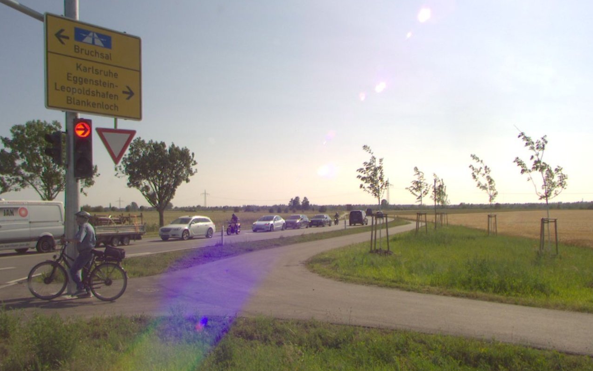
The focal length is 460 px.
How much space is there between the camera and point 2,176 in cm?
3503

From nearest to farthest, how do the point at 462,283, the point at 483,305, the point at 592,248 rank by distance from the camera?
1. the point at 483,305
2. the point at 462,283
3. the point at 592,248

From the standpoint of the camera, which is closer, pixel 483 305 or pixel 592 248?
pixel 483 305

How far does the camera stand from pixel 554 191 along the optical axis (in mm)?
22071

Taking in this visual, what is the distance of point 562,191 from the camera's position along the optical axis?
22.5 meters

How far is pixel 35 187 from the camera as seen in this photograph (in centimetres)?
3642

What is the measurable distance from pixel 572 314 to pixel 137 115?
956 centimetres

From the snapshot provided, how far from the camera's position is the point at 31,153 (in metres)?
37.9

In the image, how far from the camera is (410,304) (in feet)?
30.9

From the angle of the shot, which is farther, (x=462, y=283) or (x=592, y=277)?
(x=592, y=277)

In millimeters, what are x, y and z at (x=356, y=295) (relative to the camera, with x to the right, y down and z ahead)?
(1346, 2406, 10427)

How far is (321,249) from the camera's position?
919 inches

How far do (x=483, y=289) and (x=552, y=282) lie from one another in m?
2.77

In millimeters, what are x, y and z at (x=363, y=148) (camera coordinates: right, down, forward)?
(3109, -1643, 21929)

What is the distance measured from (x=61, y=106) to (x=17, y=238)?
1261 cm

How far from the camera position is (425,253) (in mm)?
21391

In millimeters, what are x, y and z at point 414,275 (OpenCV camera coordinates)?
(3337, 2475, 13198)

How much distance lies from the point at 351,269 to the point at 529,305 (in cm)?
508

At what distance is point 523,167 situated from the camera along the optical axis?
76.1ft

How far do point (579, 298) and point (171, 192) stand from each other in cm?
4430

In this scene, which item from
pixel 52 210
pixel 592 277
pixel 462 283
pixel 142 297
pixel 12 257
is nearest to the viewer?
pixel 142 297

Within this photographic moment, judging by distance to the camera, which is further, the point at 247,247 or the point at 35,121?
the point at 35,121

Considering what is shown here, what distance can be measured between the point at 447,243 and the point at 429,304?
18.5 meters
